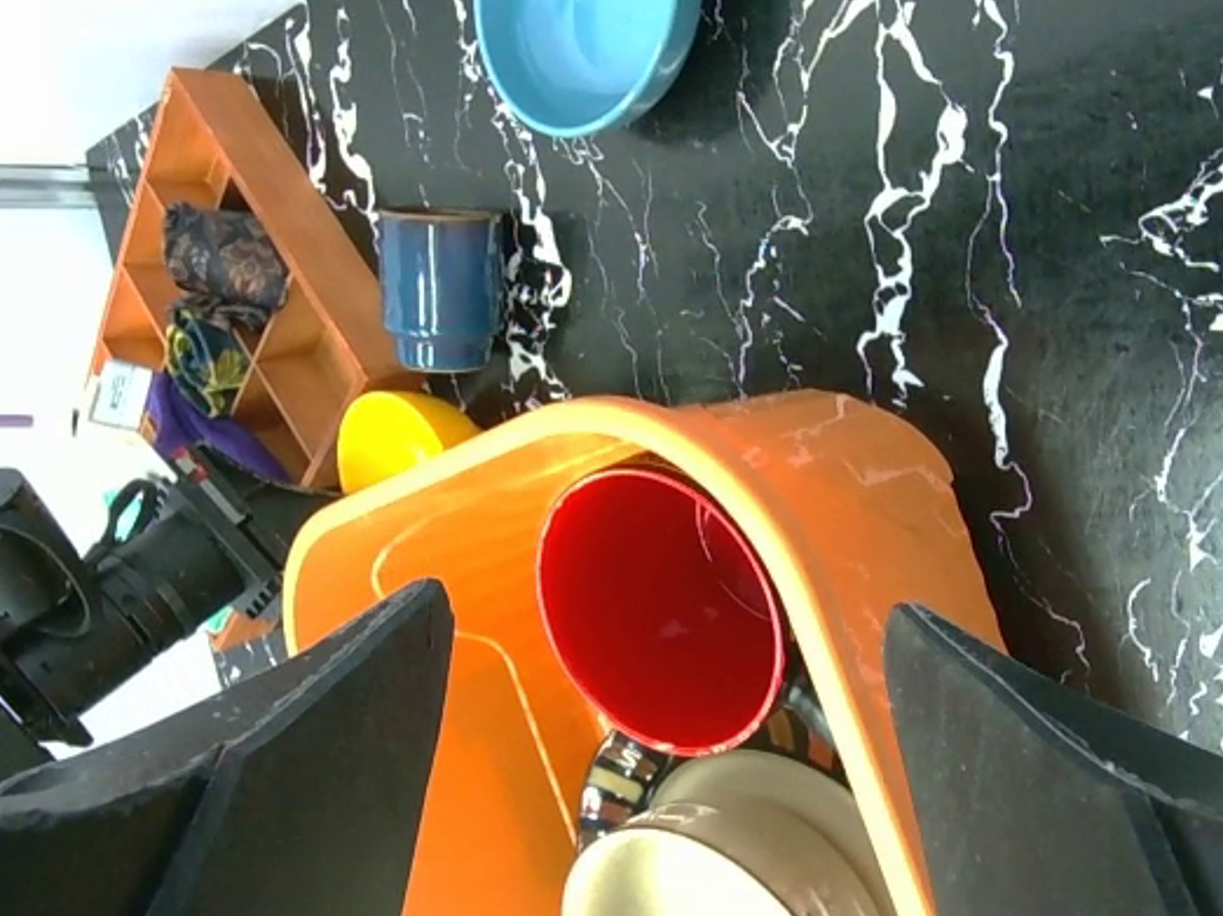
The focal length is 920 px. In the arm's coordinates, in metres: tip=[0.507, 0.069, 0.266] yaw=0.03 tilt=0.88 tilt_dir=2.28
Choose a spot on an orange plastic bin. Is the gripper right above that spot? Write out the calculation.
Orange plastic bin: at (832, 486)
Where the gripper would land: (1069, 423)
Error right in the picture ≈ -0.042 m
Error up in the picture ≈ -0.010 m
Picture right, in the arm's axes = (cos(yaw), sin(yaw)) = (cos(0.03), sin(0.03)) = (1.000, 0.030)
Picture up, in the arm's axes = (-sin(yaw), cos(yaw)) = (-0.030, 1.000)
Move = error right * picture right + error up * picture up = -0.042 * (1.000, 0.030) + (-0.010) * (-0.030, 1.000) = (-0.042, -0.011) m
Target = tip + move = (0.507, 0.069) + (-0.042, -0.011) = (0.465, 0.058) m
Distance to move = sqrt((-0.042)^2 + (-0.011)^2) = 0.043 m
Lined up (within 0.02 m)? 0.043 >= 0.02, so no
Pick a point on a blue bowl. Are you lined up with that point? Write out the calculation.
Blue bowl: at (589, 8)
Where the gripper would land: (1069, 423)
Error right in the picture ≈ -0.221 m
Error up in the picture ≈ 0.177 m
Picture right, in the arm's axes = (cos(yaw), sin(yaw)) = (cos(0.03), sin(0.03)) = (1.000, 0.030)
Picture up, in the arm's axes = (-sin(yaw), cos(yaw)) = (-0.030, 1.000)
Move = error right * picture right + error up * picture up = -0.221 * (1.000, 0.030) + 0.177 * (-0.030, 1.000) = (-0.226, 0.170) m
Target = tip + move = (0.507, 0.069) + (-0.226, 0.170) = (0.281, 0.239) m
Distance to move = sqrt((-0.226)^2 + 0.170^2) = 0.283 m
Lined up (within 0.02 m)? 0.283 >= 0.02, so no
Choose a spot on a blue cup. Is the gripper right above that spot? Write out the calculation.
Blue cup: at (441, 254)
Where the gripper would land: (1069, 423)
Error right in the picture ≈ -0.291 m
Error up in the picture ≈ 0.068 m
Picture right, in the arm's axes = (cos(yaw), sin(yaw)) = (cos(0.03), sin(0.03)) = (1.000, 0.030)
Picture up, in the arm's axes = (-sin(yaw), cos(yaw)) = (-0.030, 1.000)
Move = error right * picture right + error up * picture up = -0.291 * (1.000, 0.030) + 0.068 * (-0.030, 1.000) = (-0.293, 0.059) m
Target = tip + move = (0.507, 0.069) + (-0.293, 0.059) = (0.214, 0.128) m
Distance to move = sqrt((-0.293)^2 + 0.059^2) = 0.299 m
Lined up (within 0.02 m)? 0.299 >= 0.02, so no
